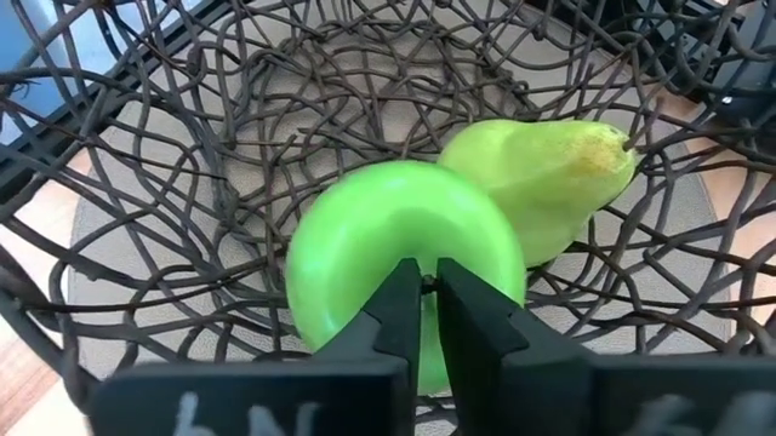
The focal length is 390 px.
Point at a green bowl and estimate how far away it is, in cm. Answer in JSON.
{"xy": [403, 211], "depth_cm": 10.8}
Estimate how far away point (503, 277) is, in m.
0.110
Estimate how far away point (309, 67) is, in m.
0.250
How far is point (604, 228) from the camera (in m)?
0.233
